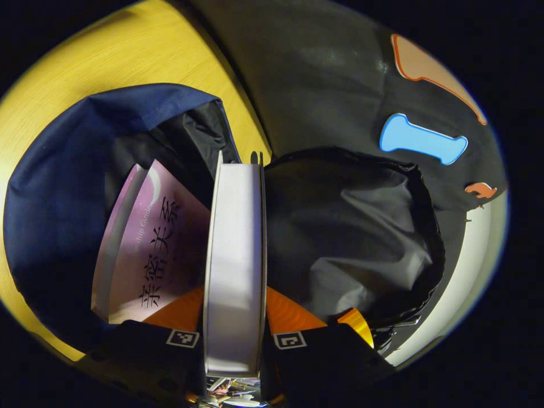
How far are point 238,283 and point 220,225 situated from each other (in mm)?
46

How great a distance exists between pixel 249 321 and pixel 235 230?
0.07m

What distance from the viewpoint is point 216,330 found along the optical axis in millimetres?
80

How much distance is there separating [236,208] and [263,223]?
0.078ft

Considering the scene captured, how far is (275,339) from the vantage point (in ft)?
0.21

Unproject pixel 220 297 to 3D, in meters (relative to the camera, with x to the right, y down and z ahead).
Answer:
(-0.029, 0.066, 0.095)

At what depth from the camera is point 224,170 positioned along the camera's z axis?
0.14 m

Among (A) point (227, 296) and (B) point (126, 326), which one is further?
(A) point (227, 296)

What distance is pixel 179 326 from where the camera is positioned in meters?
0.07

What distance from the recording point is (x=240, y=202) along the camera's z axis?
13.0 centimetres

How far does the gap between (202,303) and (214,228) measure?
6.0cm

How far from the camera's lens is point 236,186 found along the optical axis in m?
0.13

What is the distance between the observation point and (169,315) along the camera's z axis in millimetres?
74

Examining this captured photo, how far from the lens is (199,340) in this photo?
5.5 centimetres

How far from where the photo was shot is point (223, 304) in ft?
0.30

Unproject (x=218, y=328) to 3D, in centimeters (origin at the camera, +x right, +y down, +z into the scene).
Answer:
(-2.7, 8.6, 8.1)

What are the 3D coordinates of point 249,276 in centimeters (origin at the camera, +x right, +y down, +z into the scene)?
(-1.3, 5.2, 10.6)

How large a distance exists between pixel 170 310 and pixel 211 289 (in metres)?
0.03

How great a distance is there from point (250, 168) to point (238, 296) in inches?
4.15
